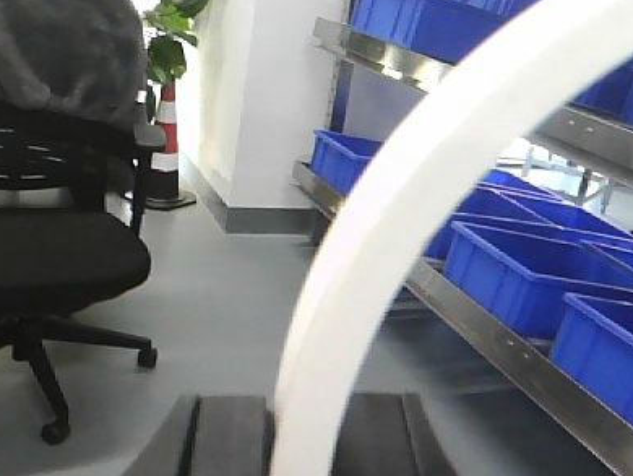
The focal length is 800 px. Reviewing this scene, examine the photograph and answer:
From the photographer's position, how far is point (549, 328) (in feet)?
6.68

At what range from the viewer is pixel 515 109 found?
82 mm

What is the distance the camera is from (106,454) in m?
1.86

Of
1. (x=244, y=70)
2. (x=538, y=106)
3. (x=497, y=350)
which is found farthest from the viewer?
(x=244, y=70)

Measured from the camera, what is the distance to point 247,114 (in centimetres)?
306.2

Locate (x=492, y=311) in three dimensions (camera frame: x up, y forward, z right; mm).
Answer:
(-184, 2062, 442)

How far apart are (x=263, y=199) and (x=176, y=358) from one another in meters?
1.07

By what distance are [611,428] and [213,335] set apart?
1.19 metres

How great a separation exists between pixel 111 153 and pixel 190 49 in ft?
5.35

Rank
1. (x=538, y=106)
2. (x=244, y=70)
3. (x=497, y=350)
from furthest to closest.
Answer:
(x=244, y=70) > (x=497, y=350) > (x=538, y=106)

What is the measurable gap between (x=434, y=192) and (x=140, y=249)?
74.85 inches

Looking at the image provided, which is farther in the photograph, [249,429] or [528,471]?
[528,471]

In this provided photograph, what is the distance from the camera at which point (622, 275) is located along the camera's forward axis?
2316 mm

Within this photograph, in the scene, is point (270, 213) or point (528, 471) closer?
point (528, 471)

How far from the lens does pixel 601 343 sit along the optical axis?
1.77 metres

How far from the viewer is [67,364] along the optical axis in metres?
2.17

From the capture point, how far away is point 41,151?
211.6cm

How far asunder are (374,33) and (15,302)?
4.575 ft

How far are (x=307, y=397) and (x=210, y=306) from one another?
2.57 m

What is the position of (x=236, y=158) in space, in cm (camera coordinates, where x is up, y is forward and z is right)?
(31.0, 311.8, -31.3)

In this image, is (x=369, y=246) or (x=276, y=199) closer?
(x=369, y=246)

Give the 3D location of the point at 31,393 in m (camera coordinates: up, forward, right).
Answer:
(-0.394, 2.028, -0.720)

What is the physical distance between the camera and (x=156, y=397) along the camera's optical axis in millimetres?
2102
